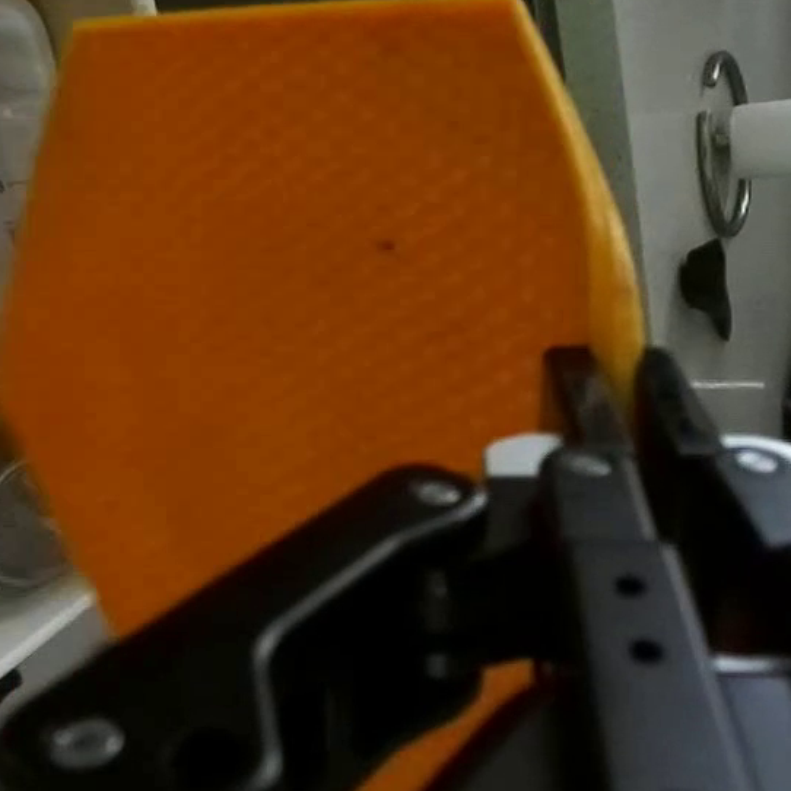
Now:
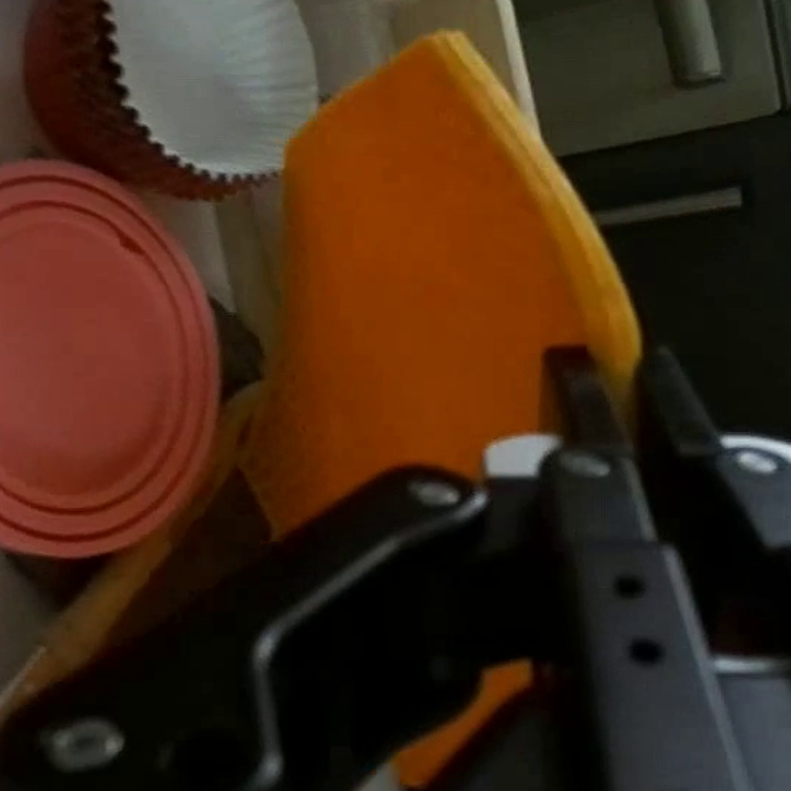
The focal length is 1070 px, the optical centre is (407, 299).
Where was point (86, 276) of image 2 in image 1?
out of view
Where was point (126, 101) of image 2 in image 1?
out of view
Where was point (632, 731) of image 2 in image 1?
on the gripper
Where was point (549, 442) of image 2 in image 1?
on the gripper
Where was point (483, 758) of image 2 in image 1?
on the gripper
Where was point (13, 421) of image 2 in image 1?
out of view
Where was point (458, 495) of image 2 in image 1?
on the gripper
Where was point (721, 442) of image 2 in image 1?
on the gripper
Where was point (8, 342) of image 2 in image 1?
out of view
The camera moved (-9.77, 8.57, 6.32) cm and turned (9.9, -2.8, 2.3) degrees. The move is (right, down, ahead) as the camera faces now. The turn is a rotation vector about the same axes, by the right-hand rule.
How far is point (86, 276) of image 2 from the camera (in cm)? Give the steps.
Same point in image 1: out of view, so can't triangulate
Depth by eye: about 25.5 cm
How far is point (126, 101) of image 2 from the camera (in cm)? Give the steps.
Same point in image 1: out of view, so can't triangulate
Depth by eye: about 23.9 cm
